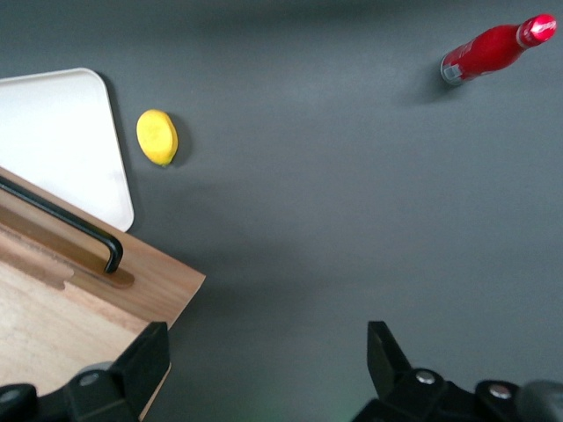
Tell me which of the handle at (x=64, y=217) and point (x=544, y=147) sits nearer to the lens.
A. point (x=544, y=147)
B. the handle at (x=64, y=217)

B

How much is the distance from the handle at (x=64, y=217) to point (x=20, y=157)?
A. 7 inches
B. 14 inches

B

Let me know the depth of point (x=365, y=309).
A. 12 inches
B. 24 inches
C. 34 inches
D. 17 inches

B

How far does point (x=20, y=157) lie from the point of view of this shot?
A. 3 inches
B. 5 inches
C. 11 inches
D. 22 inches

D

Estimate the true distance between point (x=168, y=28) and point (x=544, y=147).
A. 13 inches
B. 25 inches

B

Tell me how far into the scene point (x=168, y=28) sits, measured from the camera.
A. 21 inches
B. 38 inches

A

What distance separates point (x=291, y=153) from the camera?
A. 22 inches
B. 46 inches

A

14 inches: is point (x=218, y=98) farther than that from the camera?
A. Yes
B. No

A

